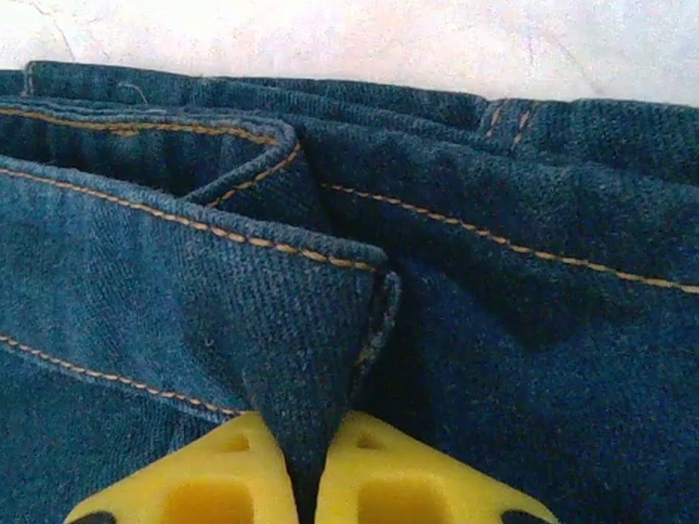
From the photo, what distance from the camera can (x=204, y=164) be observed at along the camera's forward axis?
12.1 centimetres

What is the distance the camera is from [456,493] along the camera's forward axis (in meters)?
0.069

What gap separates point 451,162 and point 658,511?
0.197 ft

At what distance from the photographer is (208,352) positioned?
9.5cm

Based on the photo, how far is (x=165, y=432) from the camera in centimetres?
11.0

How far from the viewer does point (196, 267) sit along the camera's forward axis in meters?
0.088

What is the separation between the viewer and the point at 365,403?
0.354ft

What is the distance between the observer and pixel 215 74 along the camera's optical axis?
0.144 m

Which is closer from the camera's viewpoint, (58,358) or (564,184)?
(564,184)

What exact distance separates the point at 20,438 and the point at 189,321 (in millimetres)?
68

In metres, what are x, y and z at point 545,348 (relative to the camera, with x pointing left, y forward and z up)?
(-0.031, 0.096, -0.013)

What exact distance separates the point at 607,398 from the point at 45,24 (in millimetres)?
201

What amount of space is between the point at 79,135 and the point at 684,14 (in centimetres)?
12.4

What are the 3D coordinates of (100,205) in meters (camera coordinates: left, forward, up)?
(0.046, 0.102, 0.010)

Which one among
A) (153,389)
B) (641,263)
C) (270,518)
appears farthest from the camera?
(153,389)

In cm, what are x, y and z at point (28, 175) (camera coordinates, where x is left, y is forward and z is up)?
(6.5, 11.3, 1.7)

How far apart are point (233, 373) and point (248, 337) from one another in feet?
0.040

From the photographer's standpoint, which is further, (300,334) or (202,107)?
(202,107)

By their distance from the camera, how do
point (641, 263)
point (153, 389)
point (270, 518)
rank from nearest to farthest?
point (270, 518) → point (641, 263) → point (153, 389)

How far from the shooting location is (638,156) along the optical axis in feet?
0.303

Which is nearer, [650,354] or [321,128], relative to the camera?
[650,354]

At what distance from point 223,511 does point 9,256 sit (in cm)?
8.1

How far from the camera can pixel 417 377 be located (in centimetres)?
10.4
